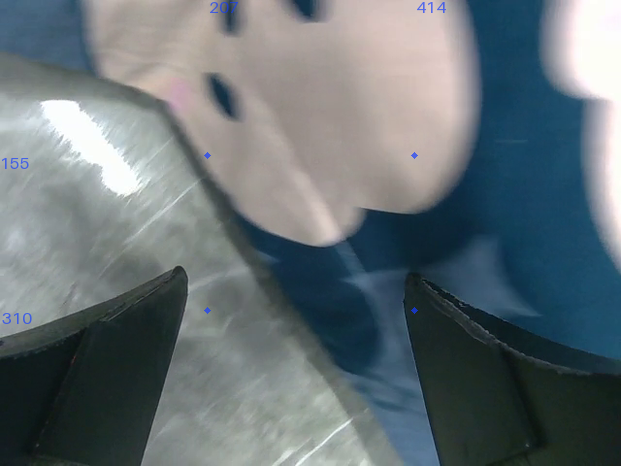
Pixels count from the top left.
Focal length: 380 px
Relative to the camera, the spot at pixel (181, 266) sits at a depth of 8 inches.
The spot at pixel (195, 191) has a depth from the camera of 8 inches.
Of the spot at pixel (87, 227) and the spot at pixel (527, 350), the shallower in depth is the spot at pixel (527, 350).
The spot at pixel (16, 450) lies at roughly 3 inches from the camera.
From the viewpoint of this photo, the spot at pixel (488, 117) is 4 inches away.
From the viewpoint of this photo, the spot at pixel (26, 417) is 3 inches away.
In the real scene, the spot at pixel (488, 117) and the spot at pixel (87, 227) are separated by 6 inches, point to point.
